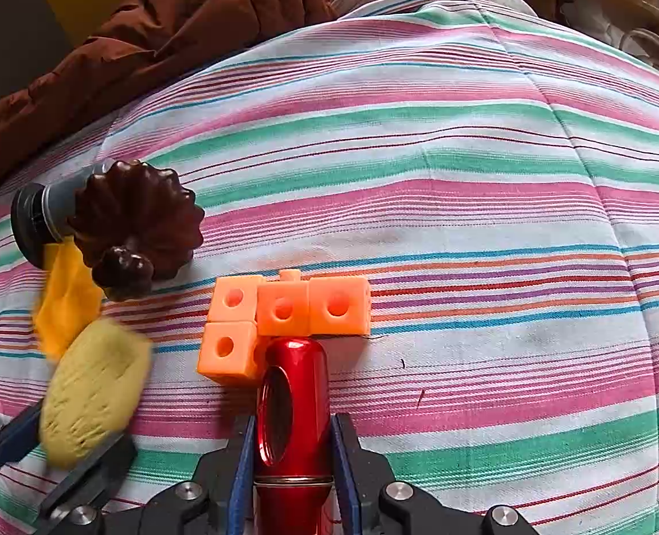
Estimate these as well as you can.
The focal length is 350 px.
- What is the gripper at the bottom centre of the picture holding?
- It is holding a shiny red cylindrical object between its jaws.
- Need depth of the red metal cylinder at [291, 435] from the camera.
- 0.096 m.
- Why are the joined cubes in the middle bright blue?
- They aren't blue; they're orange.
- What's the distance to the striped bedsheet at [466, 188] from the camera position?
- 0.157 m.
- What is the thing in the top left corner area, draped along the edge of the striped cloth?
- A brown piece of fabric
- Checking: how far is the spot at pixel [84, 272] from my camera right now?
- 0.150 m.
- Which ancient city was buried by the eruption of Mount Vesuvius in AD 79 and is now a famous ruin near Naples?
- Pompeii
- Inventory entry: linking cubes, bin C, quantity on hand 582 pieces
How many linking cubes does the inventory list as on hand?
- 582 pieces
